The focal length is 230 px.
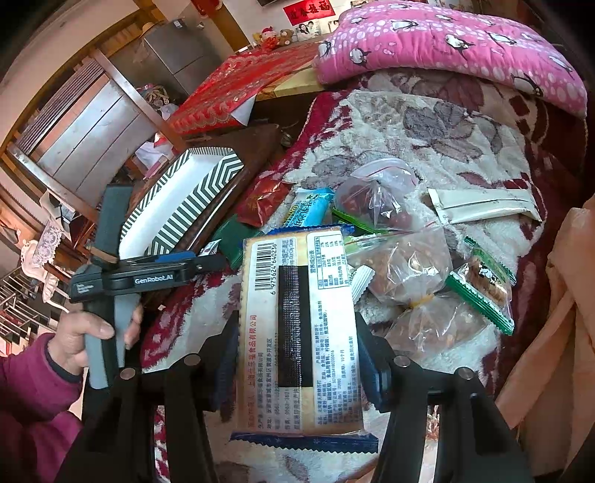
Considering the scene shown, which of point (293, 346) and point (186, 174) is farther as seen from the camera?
point (186, 174)

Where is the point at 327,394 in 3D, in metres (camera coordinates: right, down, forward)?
(0.013, 0.054, 0.078)

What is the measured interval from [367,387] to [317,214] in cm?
17.0

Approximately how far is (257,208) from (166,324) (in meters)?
0.203

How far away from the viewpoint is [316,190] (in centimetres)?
23.4

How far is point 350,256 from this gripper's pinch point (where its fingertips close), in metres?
0.070

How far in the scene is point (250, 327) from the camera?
9.8cm

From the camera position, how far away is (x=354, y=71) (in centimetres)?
31.2

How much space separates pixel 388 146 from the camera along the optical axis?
10.03 inches

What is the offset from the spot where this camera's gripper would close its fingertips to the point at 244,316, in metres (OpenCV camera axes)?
(-0.024, -0.009, -0.028)

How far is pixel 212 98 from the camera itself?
33.30 inches

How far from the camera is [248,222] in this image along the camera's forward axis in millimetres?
260

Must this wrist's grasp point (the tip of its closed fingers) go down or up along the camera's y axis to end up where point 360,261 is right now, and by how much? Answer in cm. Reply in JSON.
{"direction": "up", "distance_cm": 3.3}

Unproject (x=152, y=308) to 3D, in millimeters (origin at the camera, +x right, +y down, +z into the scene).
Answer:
(-217, 79, 296)

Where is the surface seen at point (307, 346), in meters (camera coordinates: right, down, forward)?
(0.006, 0.037, 0.089)

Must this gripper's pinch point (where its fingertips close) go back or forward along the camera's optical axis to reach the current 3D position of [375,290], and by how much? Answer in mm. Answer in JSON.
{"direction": "forward", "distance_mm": 24}

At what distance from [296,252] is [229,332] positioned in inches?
1.97

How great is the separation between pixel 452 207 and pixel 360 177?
9.7 centimetres

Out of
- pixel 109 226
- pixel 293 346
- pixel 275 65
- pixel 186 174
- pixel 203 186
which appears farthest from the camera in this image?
pixel 275 65

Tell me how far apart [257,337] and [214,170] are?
0.940 ft

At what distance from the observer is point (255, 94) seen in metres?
0.551

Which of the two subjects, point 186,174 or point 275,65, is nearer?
point 186,174

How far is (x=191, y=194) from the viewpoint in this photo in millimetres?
299

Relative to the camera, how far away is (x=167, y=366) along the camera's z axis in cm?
23.3

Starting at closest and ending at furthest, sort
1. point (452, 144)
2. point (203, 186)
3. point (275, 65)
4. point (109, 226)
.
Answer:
point (109, 226)
point (452, 144)
point (203, 186)
point (275, 65)

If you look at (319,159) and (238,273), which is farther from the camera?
(319,159)

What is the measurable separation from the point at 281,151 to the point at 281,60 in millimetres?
826
